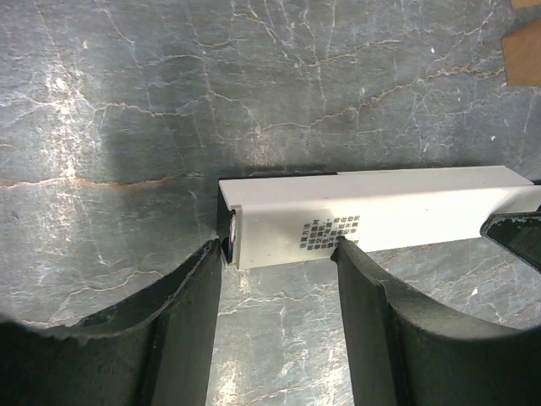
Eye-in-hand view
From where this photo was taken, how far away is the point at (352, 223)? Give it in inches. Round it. roughly 6 inches
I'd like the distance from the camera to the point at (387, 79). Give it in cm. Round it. roughly 16 centimeters
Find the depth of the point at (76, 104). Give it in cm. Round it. roughly 13 centimeters
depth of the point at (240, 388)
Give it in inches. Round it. roughly 7 inches
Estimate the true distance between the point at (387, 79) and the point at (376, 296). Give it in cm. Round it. roughly 11 centimeters
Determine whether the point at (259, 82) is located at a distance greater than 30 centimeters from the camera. no
